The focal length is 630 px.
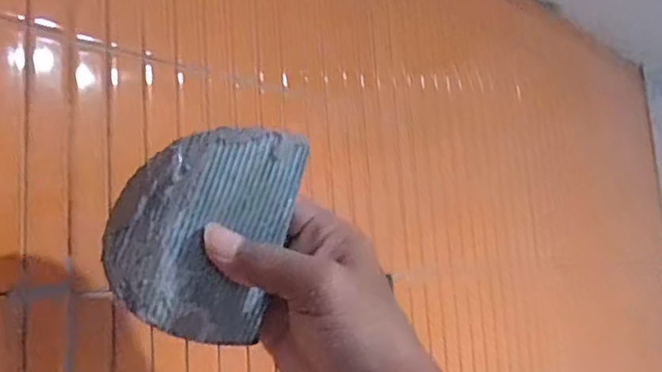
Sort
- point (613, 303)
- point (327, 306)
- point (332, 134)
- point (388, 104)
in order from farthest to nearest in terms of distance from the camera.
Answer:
point (613, 303)
point (388, 104)
point (332, 134)
point (327, 306)

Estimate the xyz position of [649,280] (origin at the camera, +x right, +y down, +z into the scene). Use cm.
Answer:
(63.8, 19.0, 126.2)

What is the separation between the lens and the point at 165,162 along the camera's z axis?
0.954 feet

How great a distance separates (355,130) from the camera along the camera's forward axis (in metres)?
0.571

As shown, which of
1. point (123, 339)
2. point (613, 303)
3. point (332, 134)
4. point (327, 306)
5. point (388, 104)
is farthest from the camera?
point (613, 303)

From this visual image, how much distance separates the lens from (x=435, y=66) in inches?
27.74

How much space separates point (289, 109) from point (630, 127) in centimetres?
100.3

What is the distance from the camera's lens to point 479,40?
785 mm

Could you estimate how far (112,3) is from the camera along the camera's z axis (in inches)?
26.20

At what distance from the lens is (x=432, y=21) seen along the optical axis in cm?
71.5

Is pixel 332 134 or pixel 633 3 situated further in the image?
pixel 633 3

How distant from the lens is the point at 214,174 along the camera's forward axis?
299 mm

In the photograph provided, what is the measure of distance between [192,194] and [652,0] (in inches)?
49.96

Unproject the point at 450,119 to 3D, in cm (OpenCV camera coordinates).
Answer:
(13.5, -7.6, 71.5)

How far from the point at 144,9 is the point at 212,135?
44.9cm

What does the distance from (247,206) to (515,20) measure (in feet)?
2.389

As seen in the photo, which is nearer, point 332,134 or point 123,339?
point 123,339

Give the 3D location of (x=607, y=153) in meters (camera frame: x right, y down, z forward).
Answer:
(0.544, -0.063, 1.238)

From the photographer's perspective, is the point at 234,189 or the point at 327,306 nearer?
the point at 327,306

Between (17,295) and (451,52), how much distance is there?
0.549m

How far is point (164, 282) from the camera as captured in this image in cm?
29.0

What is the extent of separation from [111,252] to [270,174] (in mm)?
82

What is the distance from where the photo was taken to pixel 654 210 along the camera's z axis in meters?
1.277
